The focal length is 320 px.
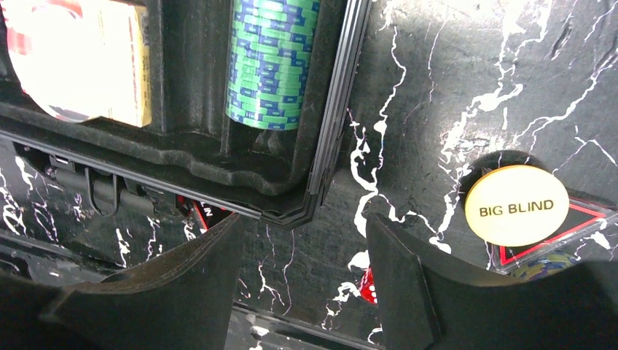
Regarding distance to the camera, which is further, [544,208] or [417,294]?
[544,208]

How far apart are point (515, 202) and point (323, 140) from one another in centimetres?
10.8

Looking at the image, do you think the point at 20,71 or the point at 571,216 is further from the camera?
the point at 20,71

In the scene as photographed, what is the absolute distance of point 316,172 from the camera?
0.15 m

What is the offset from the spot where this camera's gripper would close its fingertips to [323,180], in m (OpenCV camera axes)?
(0.015, -0.017, 0.008)

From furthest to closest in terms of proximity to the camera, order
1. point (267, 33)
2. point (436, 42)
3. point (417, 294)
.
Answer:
1. point (436, 42)
2. point (267, 33)
3. point (417, 294)

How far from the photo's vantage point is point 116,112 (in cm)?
18.5

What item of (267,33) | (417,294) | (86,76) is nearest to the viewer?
(417,294)

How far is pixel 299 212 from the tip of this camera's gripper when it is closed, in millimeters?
12

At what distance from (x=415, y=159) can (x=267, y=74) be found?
9.8 cm

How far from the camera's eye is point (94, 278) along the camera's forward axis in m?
0.33

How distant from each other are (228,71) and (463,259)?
18.0 centimetres

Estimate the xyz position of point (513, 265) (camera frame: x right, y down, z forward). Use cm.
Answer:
(12.2, 5.2, 18.8)

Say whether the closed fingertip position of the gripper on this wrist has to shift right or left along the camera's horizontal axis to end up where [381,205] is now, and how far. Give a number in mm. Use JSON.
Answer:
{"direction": "right", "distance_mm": 54}

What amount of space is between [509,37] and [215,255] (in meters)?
0.16

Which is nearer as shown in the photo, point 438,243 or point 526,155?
point 526,155

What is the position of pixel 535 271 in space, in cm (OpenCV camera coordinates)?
(13.3, 5.5, 18.4)

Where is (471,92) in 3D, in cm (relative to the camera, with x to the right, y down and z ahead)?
(8.4, -4.4, 16.2)

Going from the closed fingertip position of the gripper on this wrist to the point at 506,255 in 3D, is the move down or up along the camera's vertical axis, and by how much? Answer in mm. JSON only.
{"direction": "down", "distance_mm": 28}

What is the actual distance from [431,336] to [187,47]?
181 millimetres

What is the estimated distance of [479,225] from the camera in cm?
17.5

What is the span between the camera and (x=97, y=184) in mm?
233

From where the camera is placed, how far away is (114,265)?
30.4 cm

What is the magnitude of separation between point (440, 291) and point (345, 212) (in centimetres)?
14.6

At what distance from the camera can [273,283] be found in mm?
256

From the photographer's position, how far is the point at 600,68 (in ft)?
0.47

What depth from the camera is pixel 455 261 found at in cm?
8.7
